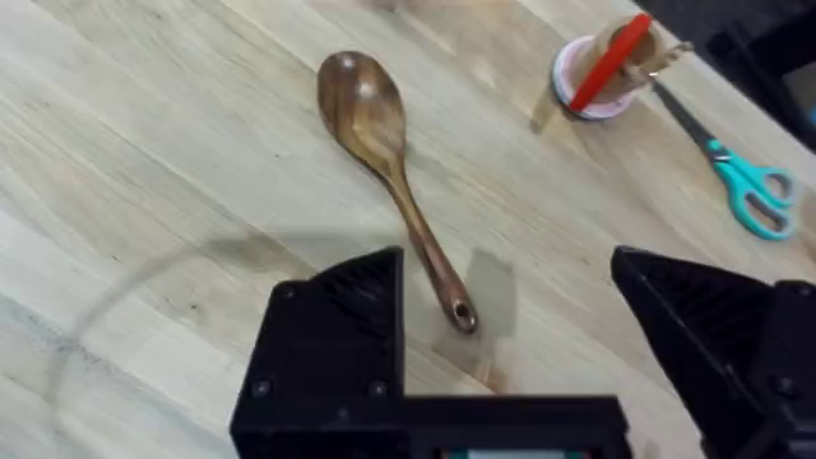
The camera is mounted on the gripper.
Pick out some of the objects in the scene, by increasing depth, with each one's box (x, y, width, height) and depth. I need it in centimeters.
1. red marker: [570, 14, 82, 98]; 32.4 cm
2. brown wooden spoon: [317, 51, 161, 283]; 39.0 cm
3. small cup: [552, 18, 114, 102]; 43.4 cm
4. teal scissors: [654, 82, 143, 159]; 47.5 cm

